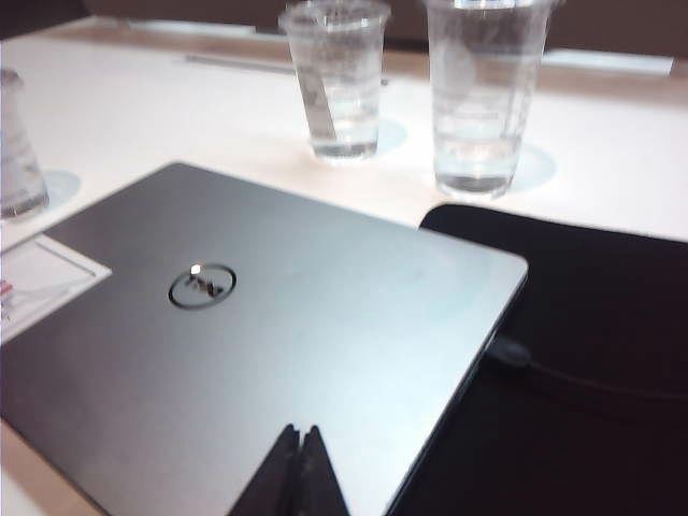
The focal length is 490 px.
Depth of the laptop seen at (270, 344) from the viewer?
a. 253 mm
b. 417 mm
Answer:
a
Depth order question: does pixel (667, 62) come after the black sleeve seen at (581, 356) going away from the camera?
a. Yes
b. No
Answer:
a
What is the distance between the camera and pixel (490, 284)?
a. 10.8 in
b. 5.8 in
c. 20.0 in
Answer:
a
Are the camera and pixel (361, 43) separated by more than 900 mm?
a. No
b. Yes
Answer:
a
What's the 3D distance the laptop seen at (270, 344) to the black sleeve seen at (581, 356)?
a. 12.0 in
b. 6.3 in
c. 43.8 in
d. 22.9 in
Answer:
b
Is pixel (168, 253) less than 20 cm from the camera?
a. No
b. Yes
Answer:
a
